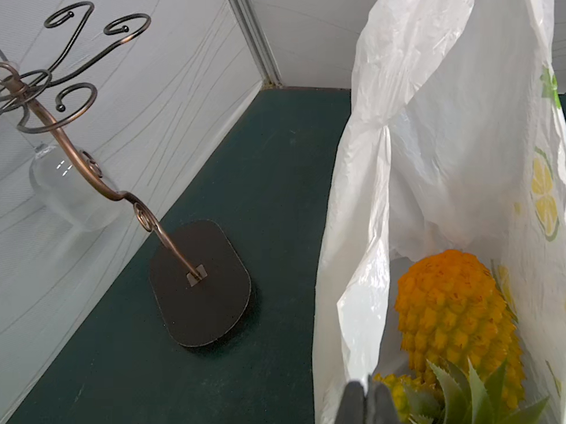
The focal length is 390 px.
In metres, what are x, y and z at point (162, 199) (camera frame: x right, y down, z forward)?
(-0.202, -0.024, 0.749)

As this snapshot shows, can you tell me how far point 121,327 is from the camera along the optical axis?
0.616 m

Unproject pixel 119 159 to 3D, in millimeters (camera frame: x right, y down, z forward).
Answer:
(-244, -79, 673)

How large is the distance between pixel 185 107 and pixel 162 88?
56 millimetres

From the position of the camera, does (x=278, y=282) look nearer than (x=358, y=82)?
No

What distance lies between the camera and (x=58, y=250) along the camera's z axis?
62.0cm

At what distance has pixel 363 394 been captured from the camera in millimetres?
89

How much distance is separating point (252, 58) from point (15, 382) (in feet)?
2.166

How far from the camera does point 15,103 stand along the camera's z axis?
38.5 cm

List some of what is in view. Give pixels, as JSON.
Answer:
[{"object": "pineapple", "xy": [453, 313]}]

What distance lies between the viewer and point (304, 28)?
788 mm

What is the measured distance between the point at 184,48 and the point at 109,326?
1.461 feet

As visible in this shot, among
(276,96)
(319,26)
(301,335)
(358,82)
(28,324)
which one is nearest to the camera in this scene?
(358,82)

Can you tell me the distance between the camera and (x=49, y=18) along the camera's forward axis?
0.552 meters

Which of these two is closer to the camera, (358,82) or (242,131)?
(358,82)

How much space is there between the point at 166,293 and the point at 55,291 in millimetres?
149

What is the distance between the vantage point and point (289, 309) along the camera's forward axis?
0.527 m

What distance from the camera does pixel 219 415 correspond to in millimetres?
482
